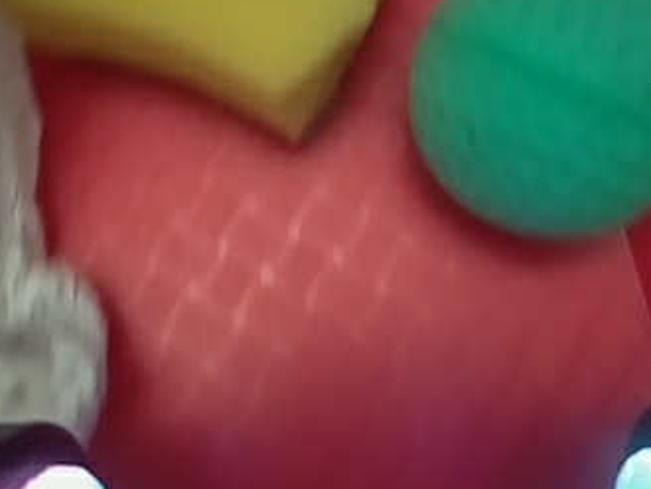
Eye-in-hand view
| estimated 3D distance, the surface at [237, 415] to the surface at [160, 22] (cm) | 6.1 |
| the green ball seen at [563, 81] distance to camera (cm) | 8.2 |
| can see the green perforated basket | no |
